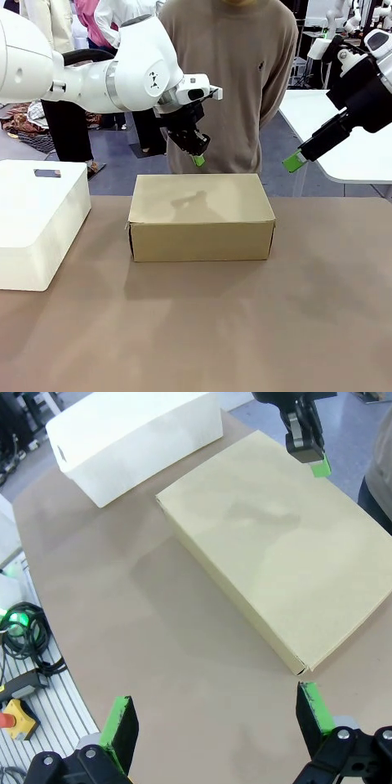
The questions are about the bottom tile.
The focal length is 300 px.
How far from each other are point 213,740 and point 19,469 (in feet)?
11.21

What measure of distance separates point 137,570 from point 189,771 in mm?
365

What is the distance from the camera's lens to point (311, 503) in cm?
39.8

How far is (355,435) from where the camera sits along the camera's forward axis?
176.6 cm

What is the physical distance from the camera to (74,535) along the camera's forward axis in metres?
0.64

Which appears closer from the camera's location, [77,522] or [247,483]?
[247,483]

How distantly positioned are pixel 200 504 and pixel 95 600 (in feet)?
0.91

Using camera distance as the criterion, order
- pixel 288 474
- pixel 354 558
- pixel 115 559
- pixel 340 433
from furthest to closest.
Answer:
pixel 340 433
pixel 115 559
pixel 288 474
pixel 354 558

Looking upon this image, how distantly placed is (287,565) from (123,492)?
0.42m

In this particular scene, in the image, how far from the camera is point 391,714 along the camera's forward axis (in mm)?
375

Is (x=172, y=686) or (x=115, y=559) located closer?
(x=172, y=686)

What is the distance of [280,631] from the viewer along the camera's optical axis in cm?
34.8

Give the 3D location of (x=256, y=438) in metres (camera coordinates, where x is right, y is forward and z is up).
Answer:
(0.098, 0.460, 0.251)

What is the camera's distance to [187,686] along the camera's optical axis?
1.530ft

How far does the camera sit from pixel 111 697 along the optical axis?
490mm

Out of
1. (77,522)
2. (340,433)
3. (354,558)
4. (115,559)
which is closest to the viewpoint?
(354,558)

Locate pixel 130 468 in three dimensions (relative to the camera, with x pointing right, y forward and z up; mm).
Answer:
(-139, 592, 248)

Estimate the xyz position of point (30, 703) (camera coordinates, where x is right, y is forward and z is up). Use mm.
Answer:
(-439, 678, -295)

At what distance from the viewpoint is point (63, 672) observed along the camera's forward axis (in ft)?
2.23

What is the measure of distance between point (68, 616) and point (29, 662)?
0.889ft

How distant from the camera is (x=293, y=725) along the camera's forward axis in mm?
409

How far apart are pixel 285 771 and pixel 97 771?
1.344ft

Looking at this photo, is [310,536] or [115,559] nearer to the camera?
[310,536]
